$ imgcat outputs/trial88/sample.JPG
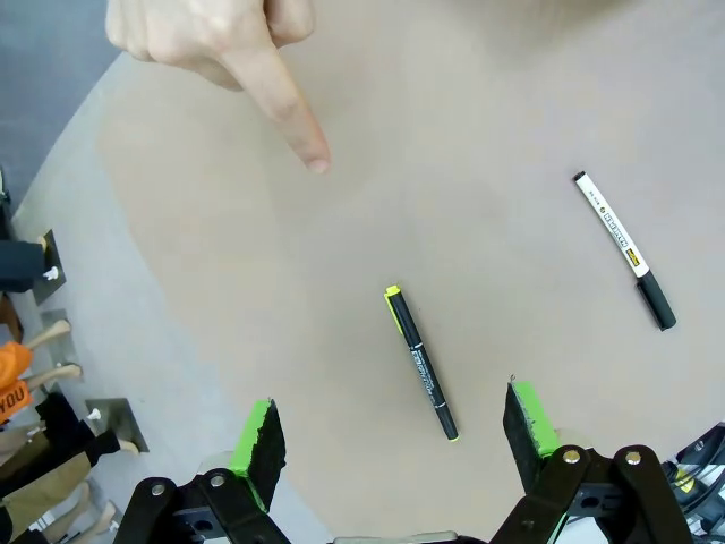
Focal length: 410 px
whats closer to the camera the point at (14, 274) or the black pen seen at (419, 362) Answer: black pen seen at (419, 362)
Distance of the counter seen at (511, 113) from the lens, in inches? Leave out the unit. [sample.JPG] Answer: 10.4
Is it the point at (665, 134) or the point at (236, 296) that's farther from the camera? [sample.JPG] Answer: point at (236, 296)
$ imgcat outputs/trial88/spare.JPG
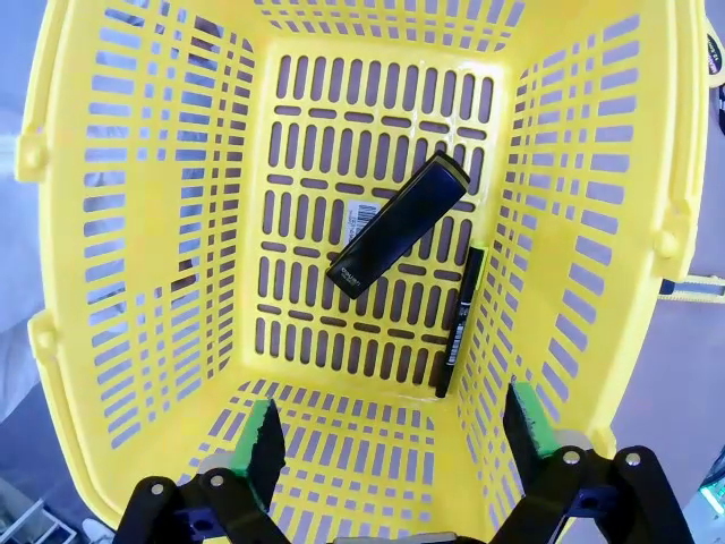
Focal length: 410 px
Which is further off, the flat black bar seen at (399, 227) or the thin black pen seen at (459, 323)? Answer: thin black pen
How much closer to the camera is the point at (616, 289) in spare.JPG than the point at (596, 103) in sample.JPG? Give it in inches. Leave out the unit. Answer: 4.6
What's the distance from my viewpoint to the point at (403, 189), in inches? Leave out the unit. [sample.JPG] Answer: 11.6
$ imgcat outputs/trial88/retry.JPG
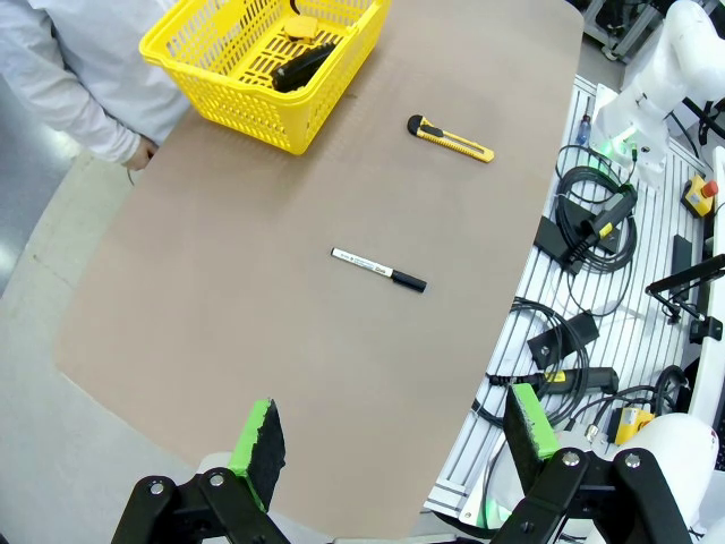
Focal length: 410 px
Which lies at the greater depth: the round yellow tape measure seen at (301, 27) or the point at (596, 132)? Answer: point at (596, 132)
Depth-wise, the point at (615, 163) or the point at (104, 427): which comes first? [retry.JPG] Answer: point at (615, 163)
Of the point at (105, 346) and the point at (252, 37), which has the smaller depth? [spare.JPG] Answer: point at (105, 346)
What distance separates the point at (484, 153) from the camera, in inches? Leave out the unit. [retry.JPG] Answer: 24.1
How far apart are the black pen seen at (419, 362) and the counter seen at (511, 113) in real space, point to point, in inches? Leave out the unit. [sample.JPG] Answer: 7.6
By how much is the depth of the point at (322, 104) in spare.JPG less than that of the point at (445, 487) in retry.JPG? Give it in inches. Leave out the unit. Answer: 13.6
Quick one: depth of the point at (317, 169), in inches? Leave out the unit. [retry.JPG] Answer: 23.3
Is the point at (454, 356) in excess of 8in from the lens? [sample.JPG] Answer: Yes.
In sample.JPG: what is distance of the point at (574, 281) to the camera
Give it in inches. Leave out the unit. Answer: 10.7
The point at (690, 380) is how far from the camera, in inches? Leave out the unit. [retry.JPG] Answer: 26.7
